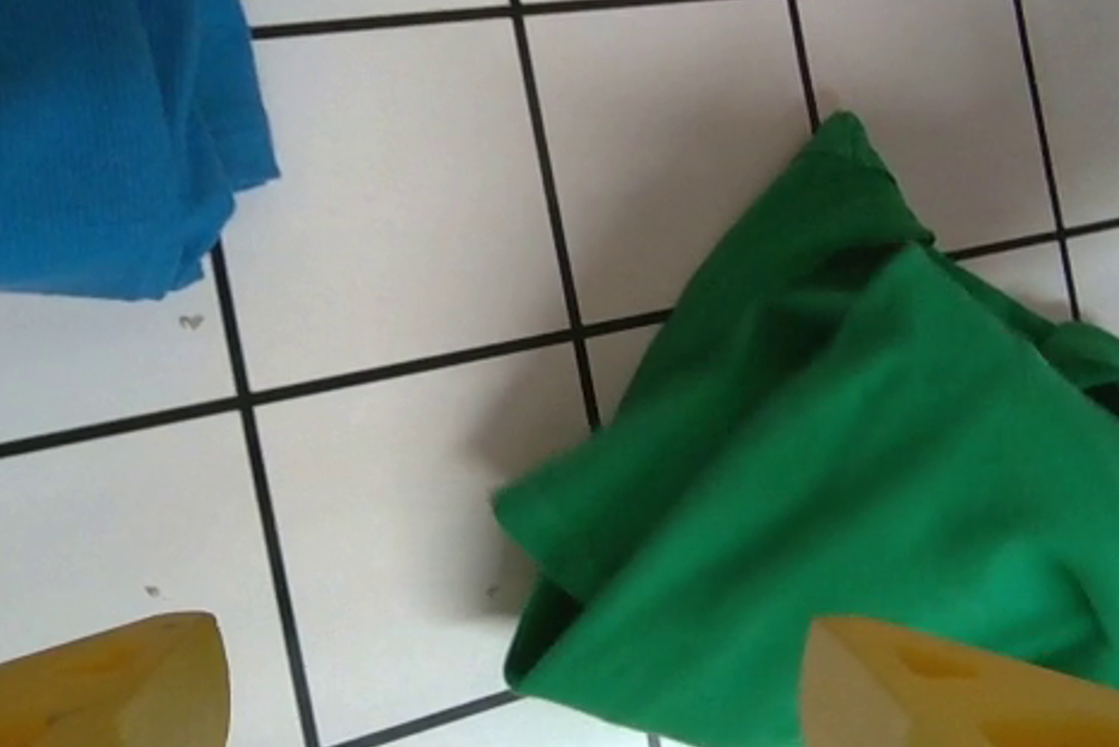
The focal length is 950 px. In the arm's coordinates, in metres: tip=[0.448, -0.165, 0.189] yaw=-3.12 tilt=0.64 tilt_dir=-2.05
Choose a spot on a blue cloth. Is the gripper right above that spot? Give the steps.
Blue cloth: pixel (1, 92)
Spot straight below the gripper: (289, 497)
Gap right in the image ≈ -0.066 m
Gap up in the image ≈ 0.086 m
Image right, in the arm's axes = (cos(yaw), sin(yaw)) = (cos(-3.12), sin(-3.12)) = (-1.000, -0.022)
Image up, in the arm's axes = (-sin(yaw), cos(yaw)) = (0.022, -1.000)
Move = gap right * image right + gap up * image up = -0.066 * (-1.000, -0.022) + 0.086 * (0.022, -1.000) = (0.068, -0.085) m
Goal = tip + move = (0.448, -0.165) + (0.068, -0.085) = (0.516, -0.250) m
Length of the move = sqrt(0.068^2 + (-0.085)^2) = 0.109 m
Lined up (within 0.02 m)? 0.109 >= 0.02, so no
